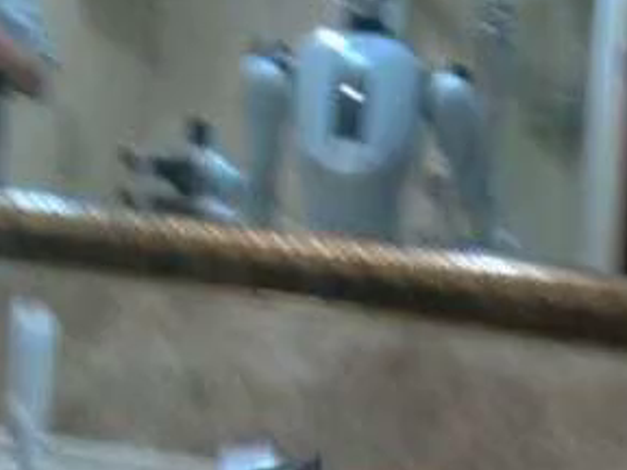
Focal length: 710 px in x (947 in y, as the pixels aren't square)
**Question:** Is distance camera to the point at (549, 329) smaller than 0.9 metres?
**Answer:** Yes.

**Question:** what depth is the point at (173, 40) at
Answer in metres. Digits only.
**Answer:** 2.729

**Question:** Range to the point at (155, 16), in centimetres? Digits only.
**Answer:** 270.5

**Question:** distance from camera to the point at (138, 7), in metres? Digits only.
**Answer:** 2.606

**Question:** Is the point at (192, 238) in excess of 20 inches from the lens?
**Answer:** Yes.

